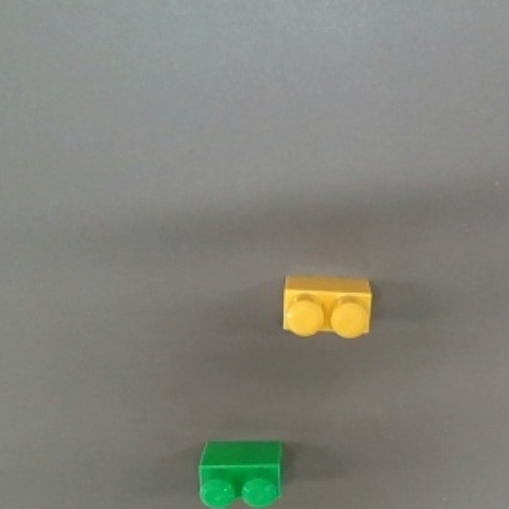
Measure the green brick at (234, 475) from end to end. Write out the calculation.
True span ~ 6.5 cm
Endpoints: (199, 475), (282, 475)
Span in pixels = 282 - 199 = 83 px
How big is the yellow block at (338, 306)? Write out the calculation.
True span ~ 6.3 cm
Endpoints: (282, 304), (371, 308)
Span in pixels = sqrt((371 - 282)**2 + (308 - 304)**2) = 89 px
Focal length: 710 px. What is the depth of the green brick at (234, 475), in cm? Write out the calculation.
Distance from the camera = focal length * true span / span in pixels = 710 * 6.5 / 83 = 55.6 cm
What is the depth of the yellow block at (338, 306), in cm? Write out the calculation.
Distance from the camera = focal length * true span / span in pixels = 710 * 6.3 / 89 = 50.3 cm
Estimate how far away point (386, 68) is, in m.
0.490
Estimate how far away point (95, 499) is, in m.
0.590
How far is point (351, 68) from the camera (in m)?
0.488
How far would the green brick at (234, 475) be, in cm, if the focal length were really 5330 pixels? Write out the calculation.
Distance from the camera = focal length * true span / span in pixels = 5330 * 6.5 / 83 = 417.4 cm
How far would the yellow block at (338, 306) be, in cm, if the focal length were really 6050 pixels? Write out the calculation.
Distance from the camera = focal length * true span / span in pixels = 6050 * 6.3 / 89 = 428.3 cm
